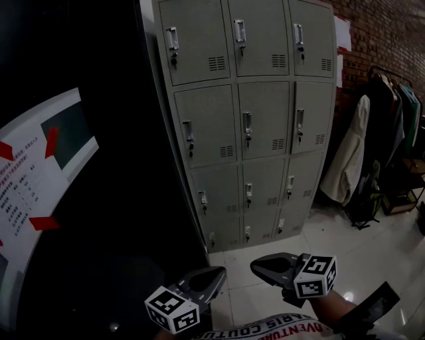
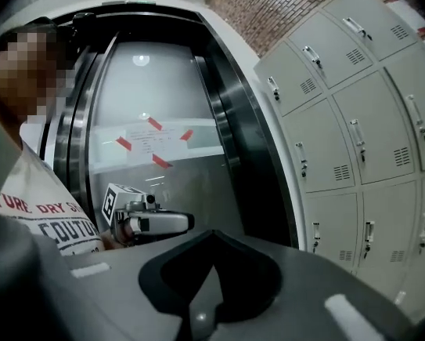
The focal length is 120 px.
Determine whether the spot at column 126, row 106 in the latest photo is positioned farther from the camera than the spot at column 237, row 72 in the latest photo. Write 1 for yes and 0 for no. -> 0
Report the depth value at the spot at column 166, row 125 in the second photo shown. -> ~584 mm
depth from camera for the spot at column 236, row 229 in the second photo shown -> ~610 mm
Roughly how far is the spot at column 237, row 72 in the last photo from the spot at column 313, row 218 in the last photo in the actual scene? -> ~974 mm
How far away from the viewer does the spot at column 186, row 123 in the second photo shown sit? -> ~637 mm
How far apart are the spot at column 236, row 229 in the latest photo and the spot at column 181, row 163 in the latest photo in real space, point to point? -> ~465 mm
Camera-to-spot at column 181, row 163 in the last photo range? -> ~574 mm
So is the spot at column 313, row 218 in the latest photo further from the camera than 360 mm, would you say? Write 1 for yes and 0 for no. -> 1
